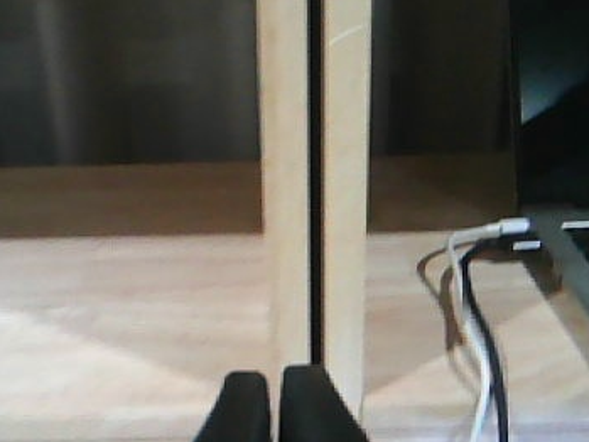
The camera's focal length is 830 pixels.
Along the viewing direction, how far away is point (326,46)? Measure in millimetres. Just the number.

314

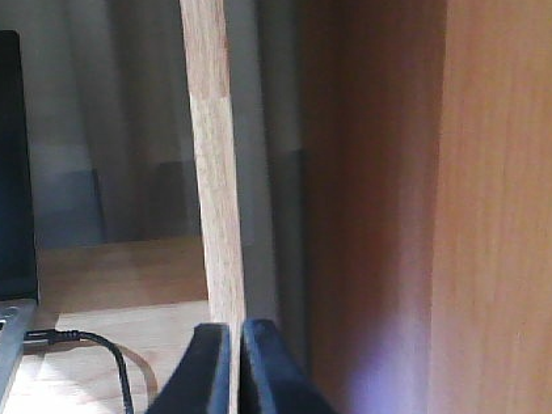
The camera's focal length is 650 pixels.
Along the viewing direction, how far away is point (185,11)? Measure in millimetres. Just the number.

263

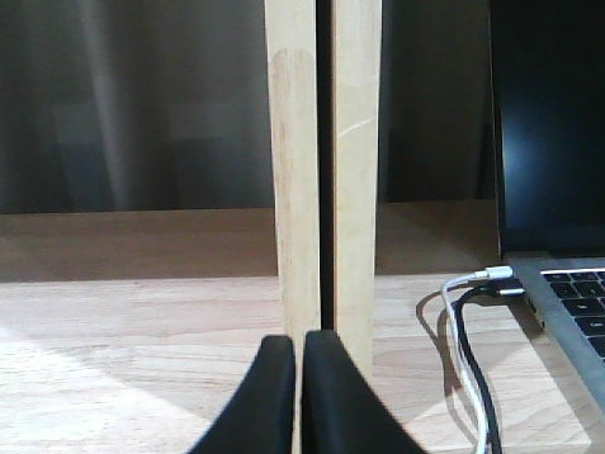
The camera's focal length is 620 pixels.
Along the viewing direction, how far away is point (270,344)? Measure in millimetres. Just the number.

110

